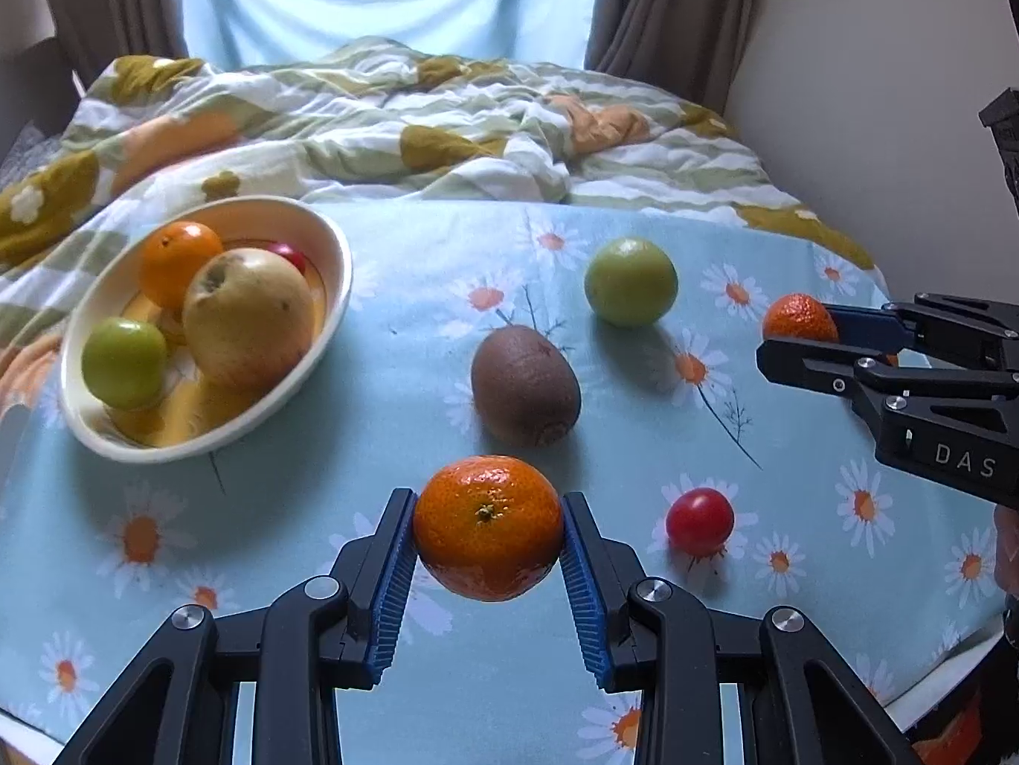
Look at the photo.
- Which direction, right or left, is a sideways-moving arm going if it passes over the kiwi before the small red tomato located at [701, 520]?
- right
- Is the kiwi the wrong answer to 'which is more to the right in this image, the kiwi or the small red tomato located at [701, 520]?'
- yes
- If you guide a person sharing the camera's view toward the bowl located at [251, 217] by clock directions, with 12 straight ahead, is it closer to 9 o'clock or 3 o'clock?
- 9 o'clock
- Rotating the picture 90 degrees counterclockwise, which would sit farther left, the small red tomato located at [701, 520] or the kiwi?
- the kiwi
